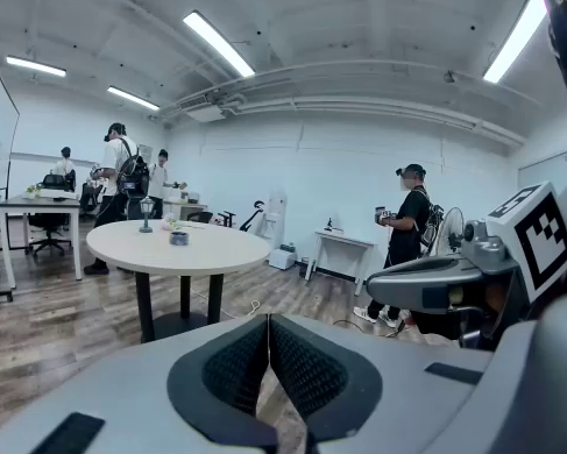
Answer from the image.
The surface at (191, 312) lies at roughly 4.2 feet from the camera.
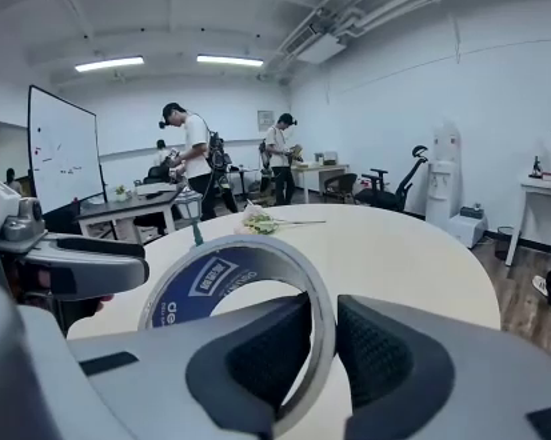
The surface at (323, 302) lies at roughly 0.3 feet from the camera.
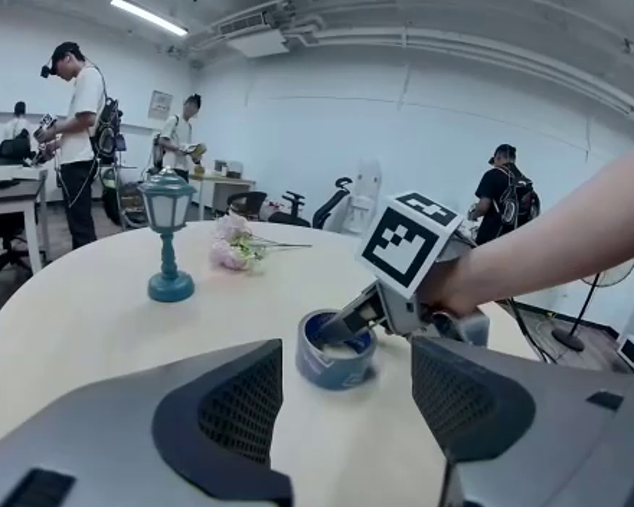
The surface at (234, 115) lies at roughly 11.6 feet from the camera.
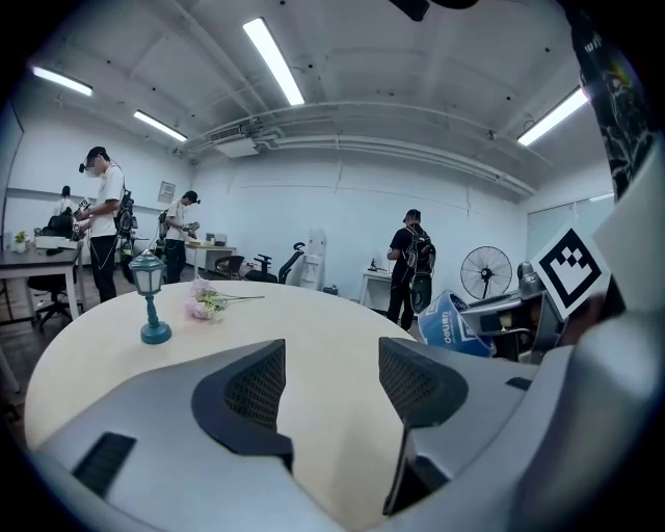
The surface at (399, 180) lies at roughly 8.7 feet from the camera.
